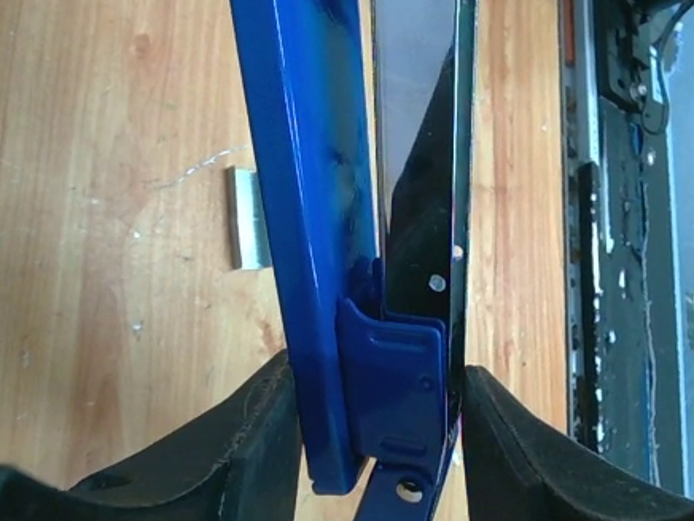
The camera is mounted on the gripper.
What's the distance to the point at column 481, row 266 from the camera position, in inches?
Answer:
12.6
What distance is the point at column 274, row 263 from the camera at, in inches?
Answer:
4.6
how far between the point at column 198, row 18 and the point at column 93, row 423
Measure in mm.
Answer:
144
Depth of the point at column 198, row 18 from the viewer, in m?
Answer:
0.231
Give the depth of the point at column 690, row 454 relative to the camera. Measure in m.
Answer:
0.451
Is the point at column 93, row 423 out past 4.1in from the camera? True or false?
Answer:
True
